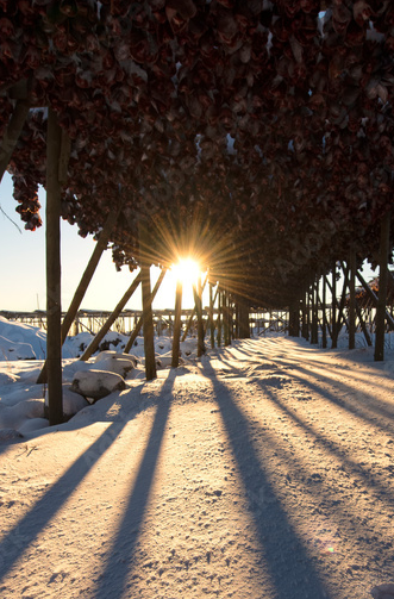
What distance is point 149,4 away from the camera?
9.12ft

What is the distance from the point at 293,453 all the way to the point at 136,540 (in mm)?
1205

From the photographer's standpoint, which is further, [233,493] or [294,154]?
[294,154]

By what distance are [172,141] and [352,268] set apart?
562cm

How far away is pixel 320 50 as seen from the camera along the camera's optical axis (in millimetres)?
3529

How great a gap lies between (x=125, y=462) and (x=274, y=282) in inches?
806

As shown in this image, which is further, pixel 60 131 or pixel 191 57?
pixel 60 131

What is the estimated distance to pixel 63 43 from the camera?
3.29 metres

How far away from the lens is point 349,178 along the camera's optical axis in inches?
241

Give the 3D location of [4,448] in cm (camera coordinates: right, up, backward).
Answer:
(-128, -103, -297)

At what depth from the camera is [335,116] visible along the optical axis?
4.29 meters

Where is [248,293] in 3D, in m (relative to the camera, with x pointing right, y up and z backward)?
(2.99, 0.01, -25.27)

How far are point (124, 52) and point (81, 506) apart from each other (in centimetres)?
257

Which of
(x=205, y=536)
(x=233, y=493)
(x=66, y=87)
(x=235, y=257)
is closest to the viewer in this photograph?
(x=205, y=536)

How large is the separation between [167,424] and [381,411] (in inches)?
69.0

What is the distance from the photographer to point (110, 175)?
621cm

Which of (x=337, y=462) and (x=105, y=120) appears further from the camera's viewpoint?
(x=105, y=120)

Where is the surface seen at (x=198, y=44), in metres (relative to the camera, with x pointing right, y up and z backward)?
(0.04, 1.37, -2.98)

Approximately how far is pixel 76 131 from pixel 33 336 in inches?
908

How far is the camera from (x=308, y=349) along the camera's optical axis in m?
13.5

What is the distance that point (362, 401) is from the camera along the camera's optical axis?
378cm

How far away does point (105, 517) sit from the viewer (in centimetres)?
178

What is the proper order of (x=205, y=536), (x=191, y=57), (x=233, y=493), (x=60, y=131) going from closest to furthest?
(x=205, y=536) < (x=233, y=493) < (x=191, y=57) < (x=60, y=131)
